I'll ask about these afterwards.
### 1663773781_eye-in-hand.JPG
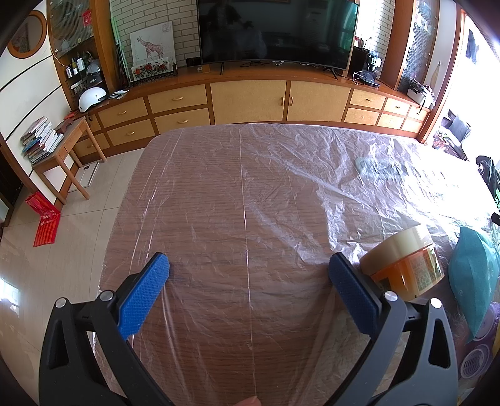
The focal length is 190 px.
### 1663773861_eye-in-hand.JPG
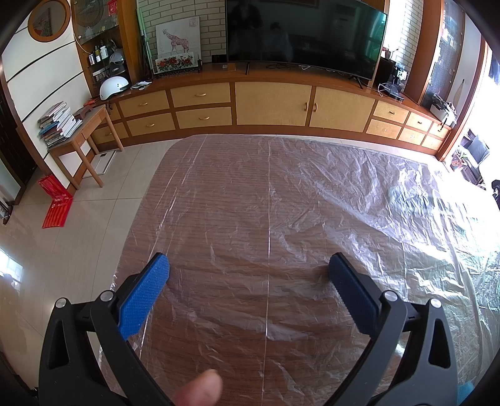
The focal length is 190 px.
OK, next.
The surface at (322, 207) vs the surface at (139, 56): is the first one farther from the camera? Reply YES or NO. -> NO
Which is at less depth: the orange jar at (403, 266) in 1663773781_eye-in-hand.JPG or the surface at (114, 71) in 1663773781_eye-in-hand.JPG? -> The orange jar at (403, 266) in 1663773781_eye-in-hand.JPG
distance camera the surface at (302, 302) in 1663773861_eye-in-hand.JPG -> Around 9.7 cm
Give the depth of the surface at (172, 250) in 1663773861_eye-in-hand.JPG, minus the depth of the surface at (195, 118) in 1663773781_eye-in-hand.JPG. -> -119.8 cm
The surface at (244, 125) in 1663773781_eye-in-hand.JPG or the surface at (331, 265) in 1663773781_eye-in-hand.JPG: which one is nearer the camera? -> The surface at (331, 265) in 1663773781_eye-in-hand.JPG
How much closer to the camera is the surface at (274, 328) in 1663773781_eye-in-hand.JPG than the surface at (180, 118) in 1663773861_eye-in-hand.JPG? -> 121.8 cm
